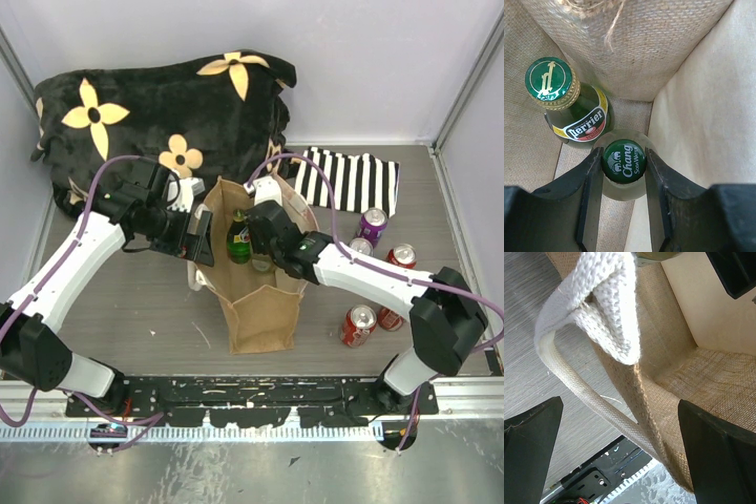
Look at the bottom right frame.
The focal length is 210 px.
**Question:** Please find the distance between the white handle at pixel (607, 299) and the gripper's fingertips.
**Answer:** ~10.4 cm

